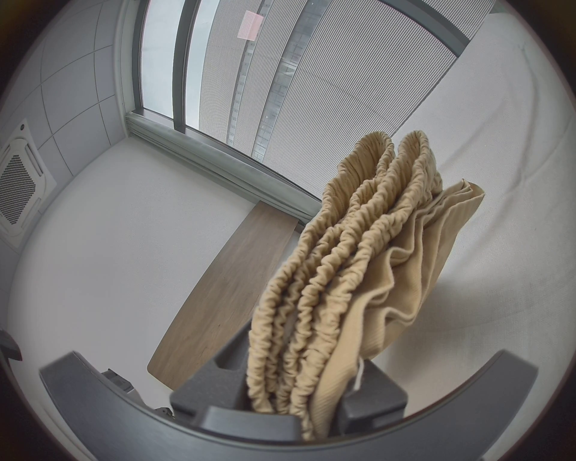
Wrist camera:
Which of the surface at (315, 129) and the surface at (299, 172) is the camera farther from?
the surface at (299, 172)

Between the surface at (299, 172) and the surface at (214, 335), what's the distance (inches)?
48.6 inches

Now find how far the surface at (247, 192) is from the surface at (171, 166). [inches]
34.3 inches

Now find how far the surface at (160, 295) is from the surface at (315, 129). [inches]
56.4 inches

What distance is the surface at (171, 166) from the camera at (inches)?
49.2 inches

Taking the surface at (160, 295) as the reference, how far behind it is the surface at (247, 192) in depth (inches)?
19.6 inches

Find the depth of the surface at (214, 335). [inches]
29.6 inches

